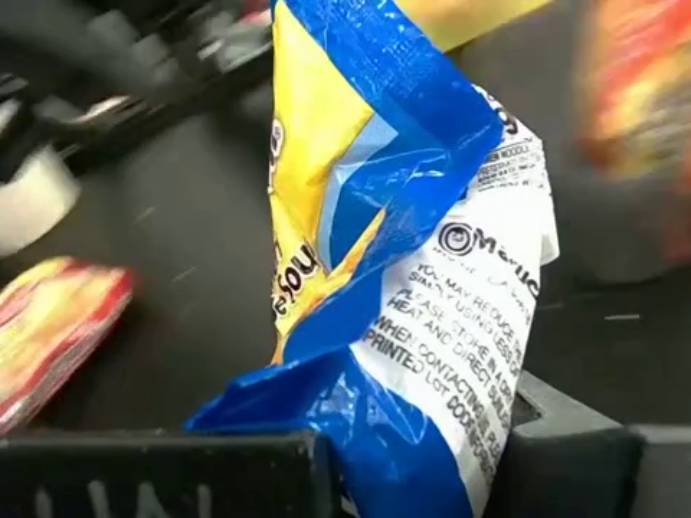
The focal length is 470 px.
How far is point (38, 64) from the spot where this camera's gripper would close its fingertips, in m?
0.14

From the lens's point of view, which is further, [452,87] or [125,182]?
[125,182]

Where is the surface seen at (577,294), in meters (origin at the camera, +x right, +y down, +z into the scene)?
(0.115, 0.017, 0.227)

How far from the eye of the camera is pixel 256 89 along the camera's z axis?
1.624 ft

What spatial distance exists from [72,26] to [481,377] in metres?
0.14

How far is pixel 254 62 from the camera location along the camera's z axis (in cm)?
50.5

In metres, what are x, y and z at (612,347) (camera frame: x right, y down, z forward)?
(0.120, 0.040, 0.206)

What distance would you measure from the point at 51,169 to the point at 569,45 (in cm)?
47.2

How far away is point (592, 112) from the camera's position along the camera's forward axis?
23.6cm

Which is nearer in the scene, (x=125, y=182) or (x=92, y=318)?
(x=92, y=318)

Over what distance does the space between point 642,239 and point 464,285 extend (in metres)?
0.19

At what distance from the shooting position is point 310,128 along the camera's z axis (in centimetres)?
9.0

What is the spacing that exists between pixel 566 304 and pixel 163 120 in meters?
0.46

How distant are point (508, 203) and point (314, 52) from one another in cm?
4.6

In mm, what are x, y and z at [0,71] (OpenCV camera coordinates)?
(-106, -58, 145)

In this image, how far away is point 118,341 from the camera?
1.058ft

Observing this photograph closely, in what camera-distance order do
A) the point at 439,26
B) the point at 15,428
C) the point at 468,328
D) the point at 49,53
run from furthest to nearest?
the point at 439,26 > the point at 15,428 > the point at 49,53 > the point at 468,328

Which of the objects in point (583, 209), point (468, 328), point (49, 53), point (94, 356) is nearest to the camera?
point (468, 328)

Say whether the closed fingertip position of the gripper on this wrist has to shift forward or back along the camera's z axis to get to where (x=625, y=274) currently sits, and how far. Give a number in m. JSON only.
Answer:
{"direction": "forward", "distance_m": 0.109}

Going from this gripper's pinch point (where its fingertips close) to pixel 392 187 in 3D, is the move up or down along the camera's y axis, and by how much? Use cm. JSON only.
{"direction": "up", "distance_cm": 3.0}

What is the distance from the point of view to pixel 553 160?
28.2cm

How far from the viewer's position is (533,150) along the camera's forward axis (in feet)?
0.26

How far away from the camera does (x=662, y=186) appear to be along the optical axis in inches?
7.65

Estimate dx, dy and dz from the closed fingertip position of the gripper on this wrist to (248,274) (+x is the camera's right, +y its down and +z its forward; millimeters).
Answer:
(-79, -8, 211)

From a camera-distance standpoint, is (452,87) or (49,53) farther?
(49,53)

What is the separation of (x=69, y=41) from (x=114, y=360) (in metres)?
0.24

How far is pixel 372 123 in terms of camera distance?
8.4cm
